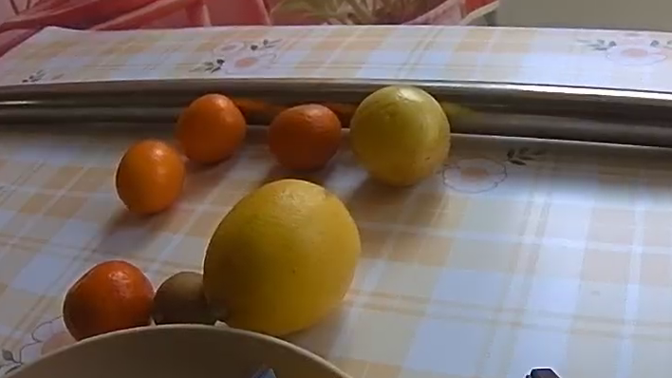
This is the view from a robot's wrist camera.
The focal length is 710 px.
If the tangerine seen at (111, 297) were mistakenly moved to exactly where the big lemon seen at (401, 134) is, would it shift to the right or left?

right

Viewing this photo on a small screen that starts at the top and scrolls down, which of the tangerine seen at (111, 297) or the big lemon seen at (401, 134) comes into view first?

the big lemon

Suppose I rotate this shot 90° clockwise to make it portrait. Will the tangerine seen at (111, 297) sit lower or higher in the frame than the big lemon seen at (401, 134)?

higher

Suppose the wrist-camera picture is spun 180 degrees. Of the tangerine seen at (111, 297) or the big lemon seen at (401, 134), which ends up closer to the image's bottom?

the big lemon

